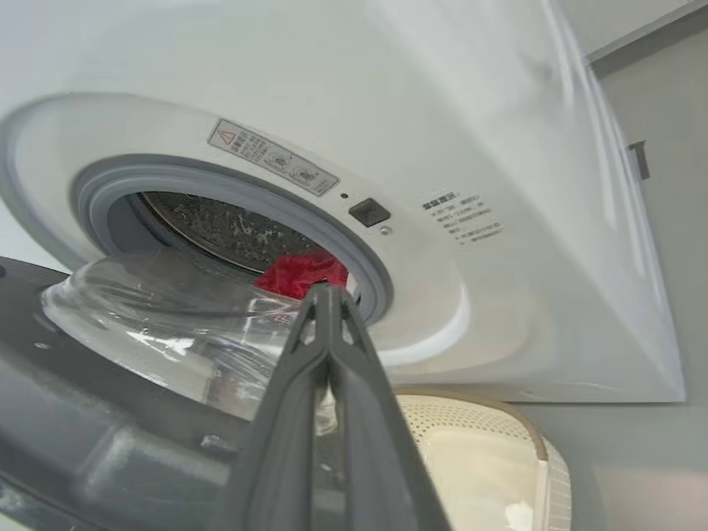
Find the distance between the clothes at x=301, y=273 and pixel x=458, y=161. Answer: ~34.0 centimetres
Pixel x=458, y=161 vs the clothes at x=301, y=273, which is nearer the lens? Answer: pixel x=458, y=161
Depth reading at pixel x=529, y=243? Answer: ~20.0 centimetres
Let me know the depth of pixel x=695, y=277. Answer: ~48.1 centimetres
Which one is closer up, pixel x=696, y=432 or pixel x=440, y=273? Answer: pixel x=440, y=273
Which is closer: pixel x=408, y=130, pixel x=534, y=223? Answer: pixel x=408, y=130
